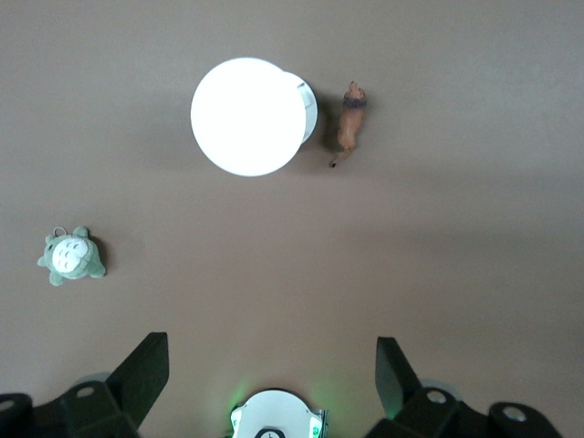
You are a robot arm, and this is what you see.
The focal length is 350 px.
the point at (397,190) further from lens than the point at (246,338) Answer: No.
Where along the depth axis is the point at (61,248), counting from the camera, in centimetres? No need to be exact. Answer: 61
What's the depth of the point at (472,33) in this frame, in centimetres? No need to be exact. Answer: 52
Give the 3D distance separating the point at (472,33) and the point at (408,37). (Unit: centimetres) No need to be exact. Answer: 9
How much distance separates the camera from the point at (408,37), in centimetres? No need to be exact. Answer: 52
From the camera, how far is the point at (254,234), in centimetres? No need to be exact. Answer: 63
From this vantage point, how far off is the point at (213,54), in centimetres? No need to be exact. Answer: 55
